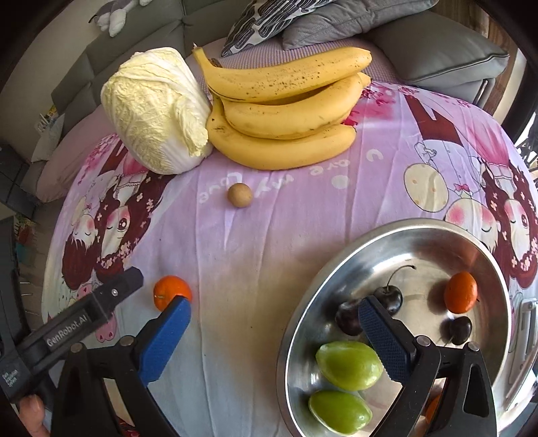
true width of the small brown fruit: 2.7 centimeters.
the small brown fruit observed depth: 19.7 centimeters.
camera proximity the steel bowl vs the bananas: The steel bowl.
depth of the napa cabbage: 13.2 centimeters.
